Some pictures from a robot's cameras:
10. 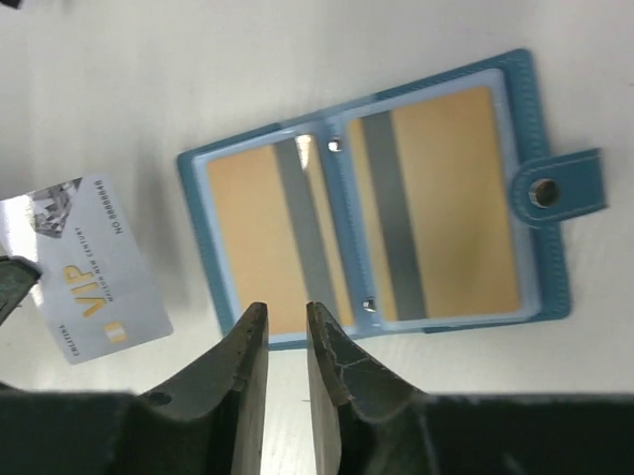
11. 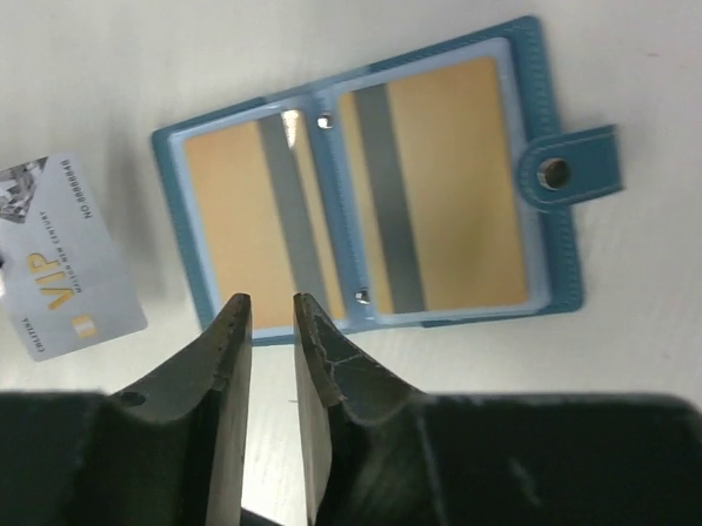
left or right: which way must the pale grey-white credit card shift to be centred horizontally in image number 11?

Right.

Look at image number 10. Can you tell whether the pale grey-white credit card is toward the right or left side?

Left.

